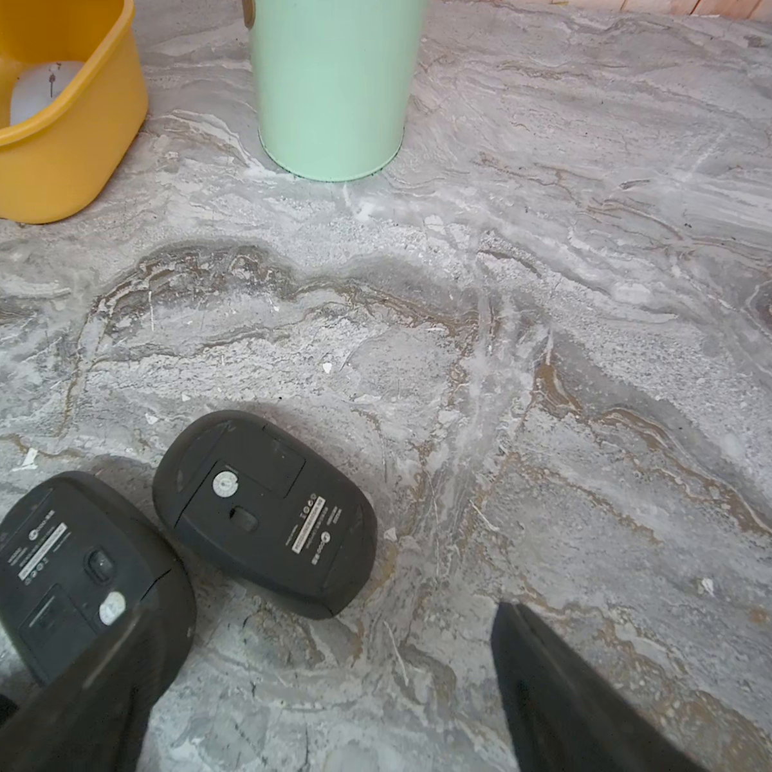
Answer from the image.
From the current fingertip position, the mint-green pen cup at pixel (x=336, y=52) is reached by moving 0 centimetres to the right, 13 centimetres up and 22 centimetres forward.
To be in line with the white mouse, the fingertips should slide 20 centimetres to the left.
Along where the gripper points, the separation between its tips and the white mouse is 29 centimetres.
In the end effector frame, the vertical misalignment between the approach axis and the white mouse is 13 centimetres up.
